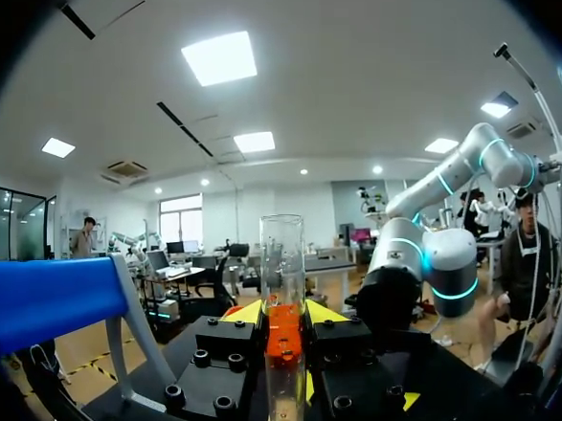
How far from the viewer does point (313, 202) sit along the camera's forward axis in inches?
210.87

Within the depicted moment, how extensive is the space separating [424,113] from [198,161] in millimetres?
4036

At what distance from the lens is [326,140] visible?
3.38 meters

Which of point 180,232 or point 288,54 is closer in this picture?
point 288,54

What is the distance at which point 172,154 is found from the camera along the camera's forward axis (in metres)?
3.18

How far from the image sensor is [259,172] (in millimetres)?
4563

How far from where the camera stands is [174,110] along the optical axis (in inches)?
80.65

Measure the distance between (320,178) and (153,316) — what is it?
186.82 inches

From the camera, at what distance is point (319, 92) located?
82.50 inches

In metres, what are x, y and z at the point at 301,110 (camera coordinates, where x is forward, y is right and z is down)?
(2.482, 0.263, -1.343)

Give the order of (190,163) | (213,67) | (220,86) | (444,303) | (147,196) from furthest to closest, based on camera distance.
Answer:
(147,196) → (190,163) → (220,86) → (213,67) → (444,303)

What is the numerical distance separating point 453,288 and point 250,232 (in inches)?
202.72

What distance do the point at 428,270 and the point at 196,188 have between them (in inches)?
216.23

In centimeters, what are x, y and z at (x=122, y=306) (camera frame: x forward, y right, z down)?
(16.1, -18.5, 10.6)

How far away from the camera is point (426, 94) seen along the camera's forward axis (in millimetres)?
1804

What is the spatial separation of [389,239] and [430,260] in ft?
0.28

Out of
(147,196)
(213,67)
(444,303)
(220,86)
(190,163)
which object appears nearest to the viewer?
(444,303)

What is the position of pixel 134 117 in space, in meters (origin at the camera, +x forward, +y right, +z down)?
(1.891, -1.852, -1.235)

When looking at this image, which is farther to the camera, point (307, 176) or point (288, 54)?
point (307, 176)

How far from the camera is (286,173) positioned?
4.73 metres

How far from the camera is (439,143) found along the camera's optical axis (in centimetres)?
297.6

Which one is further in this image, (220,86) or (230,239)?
(230,239)

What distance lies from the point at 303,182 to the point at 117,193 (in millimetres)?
5058
